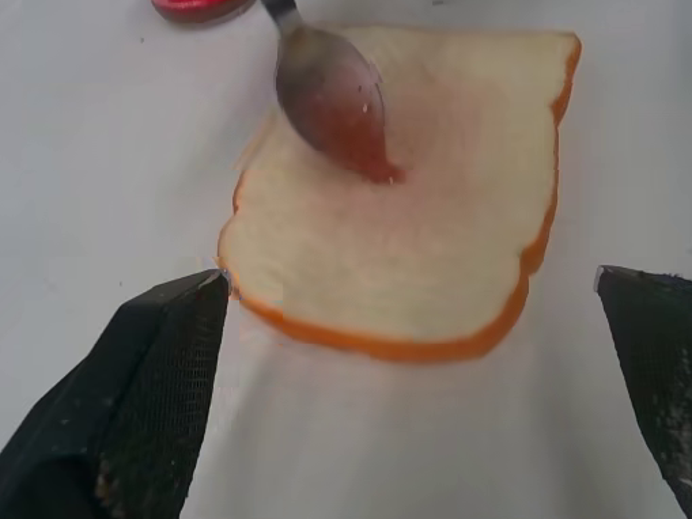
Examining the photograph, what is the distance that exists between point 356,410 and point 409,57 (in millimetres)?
129

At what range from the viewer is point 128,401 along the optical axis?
65 millimetres

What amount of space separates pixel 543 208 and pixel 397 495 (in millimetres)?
86

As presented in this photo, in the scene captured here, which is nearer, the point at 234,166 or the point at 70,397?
the point at 70,397

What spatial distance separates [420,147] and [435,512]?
0.349ft

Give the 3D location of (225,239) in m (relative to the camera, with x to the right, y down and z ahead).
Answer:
(-0.037, -0.006, 0.167)

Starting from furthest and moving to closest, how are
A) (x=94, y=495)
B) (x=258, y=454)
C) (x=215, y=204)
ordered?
(x=215, y=204)
(x=258, y=454)
(x=94, y=495)

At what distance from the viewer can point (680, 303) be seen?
75 mm

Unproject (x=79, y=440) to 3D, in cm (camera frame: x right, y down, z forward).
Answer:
(-2.9, 2.0, 6.0)

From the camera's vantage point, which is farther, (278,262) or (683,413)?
(278,262)

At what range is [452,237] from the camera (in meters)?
0.152

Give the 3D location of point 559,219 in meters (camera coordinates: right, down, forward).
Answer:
(0.065, -0.012, 0.159)

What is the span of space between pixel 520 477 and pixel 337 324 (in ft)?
0.191

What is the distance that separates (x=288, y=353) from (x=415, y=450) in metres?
0.045

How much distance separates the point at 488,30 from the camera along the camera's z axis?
0.212m

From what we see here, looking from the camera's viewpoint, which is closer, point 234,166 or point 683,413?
point 683,413

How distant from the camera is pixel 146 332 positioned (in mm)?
73

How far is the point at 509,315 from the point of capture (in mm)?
138

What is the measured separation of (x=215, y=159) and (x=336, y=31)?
2.83 inches

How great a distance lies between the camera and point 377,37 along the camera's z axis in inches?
8.14

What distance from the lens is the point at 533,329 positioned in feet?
0.470

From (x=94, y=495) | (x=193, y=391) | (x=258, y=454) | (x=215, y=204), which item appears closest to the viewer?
(x=94, y=495)

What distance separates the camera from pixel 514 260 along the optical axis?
0.470 ft
